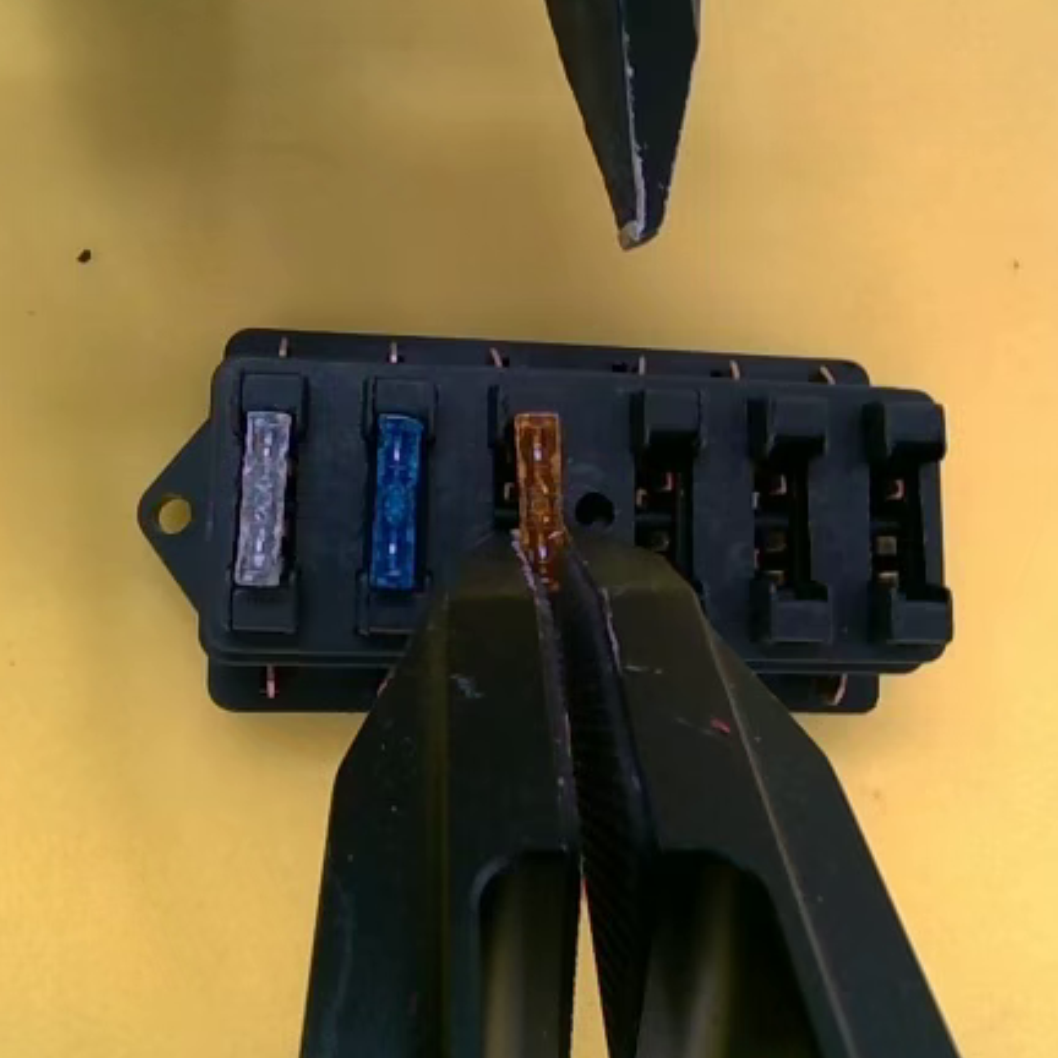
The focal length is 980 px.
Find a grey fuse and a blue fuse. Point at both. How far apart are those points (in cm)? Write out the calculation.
Grey fuse: at (263, 498), depth ≈ 10.9 cm
Blue fuse: at (397, 498), depth ≈ 11.1 cm
Gap across the image ≈ 1.5 cm
Depth gap = 11.1 - 10.9 = 0.2 cm
Total distance = sqrt(gap across the image^2 + depth gap^2) = sqrt(1.5^2 + 0.2^2) = 1.5 cm
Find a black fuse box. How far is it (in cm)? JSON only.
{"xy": [787, 540], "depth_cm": 12.1}
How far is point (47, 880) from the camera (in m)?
0.13
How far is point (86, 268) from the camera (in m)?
0.14
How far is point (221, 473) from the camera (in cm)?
11.0
